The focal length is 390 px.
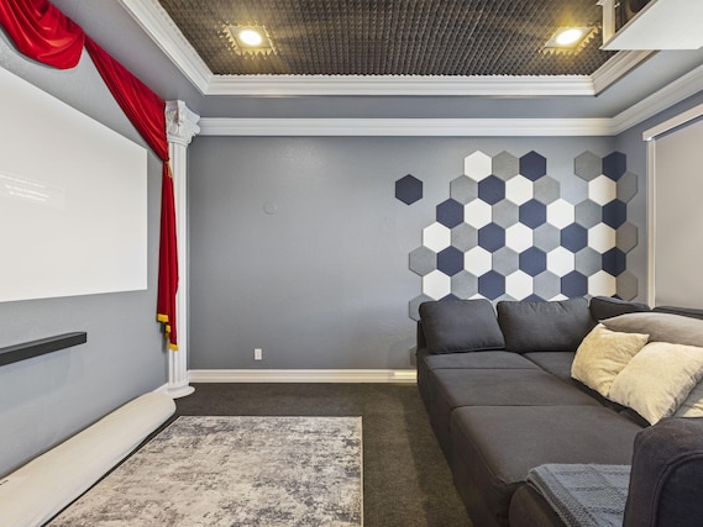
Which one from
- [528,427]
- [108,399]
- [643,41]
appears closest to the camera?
[528,427]

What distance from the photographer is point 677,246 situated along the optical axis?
2.97 metres

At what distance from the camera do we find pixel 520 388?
2085 millimetres

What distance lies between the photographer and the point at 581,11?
2340 millimetres

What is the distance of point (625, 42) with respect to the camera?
7.09 ft

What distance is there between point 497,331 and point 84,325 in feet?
9.22

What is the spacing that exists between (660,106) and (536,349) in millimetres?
2234

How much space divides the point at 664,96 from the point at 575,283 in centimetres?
172

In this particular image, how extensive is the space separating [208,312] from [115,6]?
2522 millimetres

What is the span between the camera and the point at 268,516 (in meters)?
1.75

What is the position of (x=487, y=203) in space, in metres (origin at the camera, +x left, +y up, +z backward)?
(-1.35, 0.60, -3.81)

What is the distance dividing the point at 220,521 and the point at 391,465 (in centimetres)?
93

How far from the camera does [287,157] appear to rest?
382 cm

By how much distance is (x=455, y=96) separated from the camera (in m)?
3.21

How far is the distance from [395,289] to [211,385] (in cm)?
198

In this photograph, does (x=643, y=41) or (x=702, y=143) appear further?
(x=702, y=143)

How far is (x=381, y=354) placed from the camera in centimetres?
376

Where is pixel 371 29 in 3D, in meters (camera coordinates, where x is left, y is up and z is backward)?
(-0.13, 1.52, -2.50)

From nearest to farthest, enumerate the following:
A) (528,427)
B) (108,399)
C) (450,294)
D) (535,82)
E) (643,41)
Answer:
(528,427) < (643,41) < (108,399) < (535,82) < (450,294)

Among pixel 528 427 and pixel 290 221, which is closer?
pixel 528 427

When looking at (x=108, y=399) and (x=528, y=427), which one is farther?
(x=108, y=399)

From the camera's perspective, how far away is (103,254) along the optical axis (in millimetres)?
2554

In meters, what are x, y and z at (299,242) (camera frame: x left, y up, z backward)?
(0.51, 0.21, -3.81)
